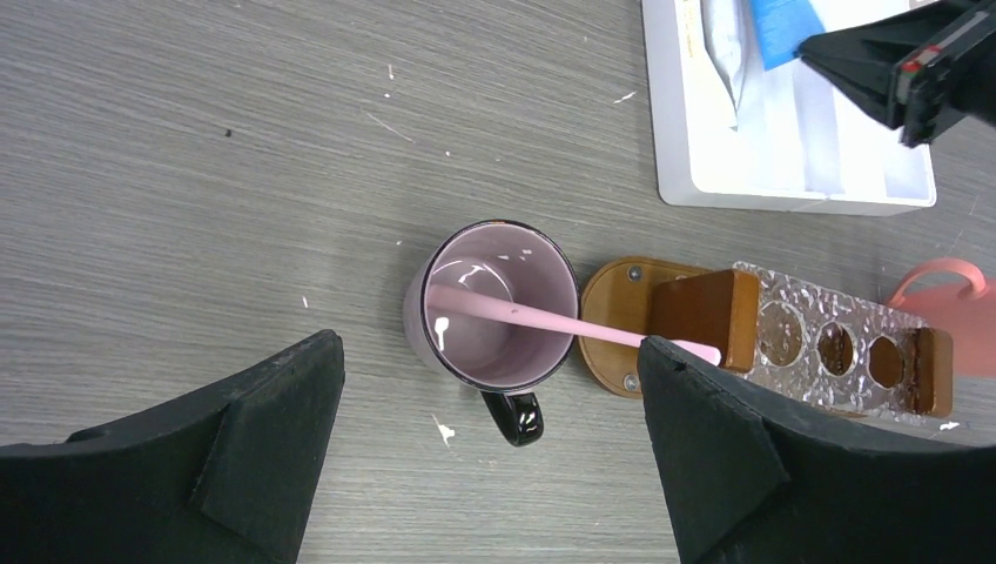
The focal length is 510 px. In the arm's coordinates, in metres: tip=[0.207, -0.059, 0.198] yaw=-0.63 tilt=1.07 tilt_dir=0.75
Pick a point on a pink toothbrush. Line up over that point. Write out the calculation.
Pink toothbrush: pixel (448, 299)
Spot straight below the gripper: (395, 358)
Error right in the image: about 0.024 m
Error up in the image: about 0.033 m
Image right, in the arm's axes = (cos(yaw), sin(yaw)) = (cos(-0.63), sin(-0.63)) = (0.808, -0.589)
Image up, in the arm's axes = (-sin(yaw), cos(yaw)) = (0.589, 0.808)
Move = error right * image right + error up * image up = 0.024 * (0.808, -0.589) + 0.033 * (0.589, 0.808) = (0.039, 0.013) m
Target = tip + move = (0.207, -0.059) + (0.039, 0.013) = (0.246, -0.046) m
Distance to move = sqrt(0.039^2 + 0.013^2) = 0.041 m
Lined up to begin with (within 0.02 m)? 0.041 >= 0.02, so no
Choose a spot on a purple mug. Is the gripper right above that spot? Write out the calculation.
Purple mug: pixel (499, 261)
Spot straight below the gripper: (395, 358)
Error right in the image: about 0.054 m
Error up in the image: about 0.057 m
Image right, in the arm's axes = (cos(yaw), sin(yaw)) = (cos(-0.63), sin(-0.63)) = (0.808, -0.589)
Image up, in the arm's axes = (-sin(yaw), cos(yaw)) = (0.589, 0.808)
Move = error right * image right + error up * image up = 0.054 * (0.808, -0.589) + 0.057 * (0.589, 0.808) = (0.077, 0.014) m
Target = tip + move = (0.207, -0.059) + (0.077, 0.014) = (0.284, -0.045) m
Distance to move = sqrt(0.077^2 + 0.014^2) = 0.078 m
Lined up (within 0.02 m)? 0.078 >= 0.02, so no
